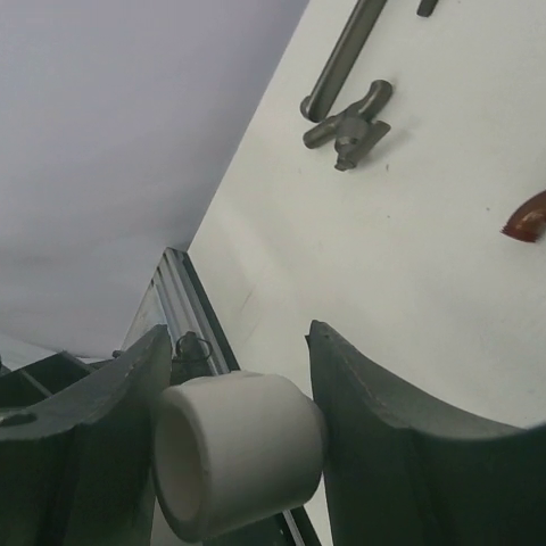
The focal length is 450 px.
I'm wondering whether the white elbow pipe fitting at column 238, row 435 is less wide than 0.1 metres.
Options: Yes | No
=> Yes
